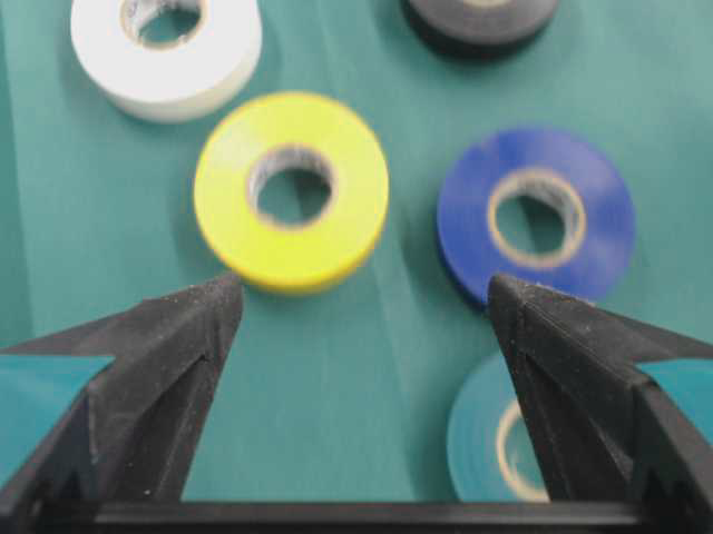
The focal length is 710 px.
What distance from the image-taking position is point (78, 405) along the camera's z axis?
0.092 metres

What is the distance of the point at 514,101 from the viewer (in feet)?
0.983

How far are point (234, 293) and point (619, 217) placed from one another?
6.70 inches

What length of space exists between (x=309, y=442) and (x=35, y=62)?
7.88 inches

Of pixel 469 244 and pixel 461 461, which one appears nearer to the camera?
pixel 461 461

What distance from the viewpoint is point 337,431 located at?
0.267 meters

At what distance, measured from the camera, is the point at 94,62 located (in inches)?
11.26

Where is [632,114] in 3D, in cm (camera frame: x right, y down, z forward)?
(12.1, -6.2, 29.8)

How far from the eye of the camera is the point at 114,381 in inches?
3.93

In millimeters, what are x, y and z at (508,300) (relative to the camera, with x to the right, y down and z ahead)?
(35, 8, 151)

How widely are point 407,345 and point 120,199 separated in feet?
0.428

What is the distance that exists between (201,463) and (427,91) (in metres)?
0.176

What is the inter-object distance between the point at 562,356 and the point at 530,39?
8.25 inches

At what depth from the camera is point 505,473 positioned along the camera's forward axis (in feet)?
0.805

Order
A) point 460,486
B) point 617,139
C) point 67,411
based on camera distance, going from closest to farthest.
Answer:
point 67,411 → point 460,486 → point 617,139

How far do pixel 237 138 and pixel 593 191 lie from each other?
5.45 inches

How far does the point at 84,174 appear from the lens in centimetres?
29.3

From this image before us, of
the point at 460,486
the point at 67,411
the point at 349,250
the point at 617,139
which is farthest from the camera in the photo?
the point at 617,139

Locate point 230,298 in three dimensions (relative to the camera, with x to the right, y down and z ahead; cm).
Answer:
(-2.5, 0.8, 15.6)

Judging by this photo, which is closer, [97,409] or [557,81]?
[97,409]

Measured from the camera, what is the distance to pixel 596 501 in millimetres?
120

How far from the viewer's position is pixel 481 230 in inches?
10.57

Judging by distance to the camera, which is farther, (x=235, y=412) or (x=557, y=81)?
(x=557, y=81)
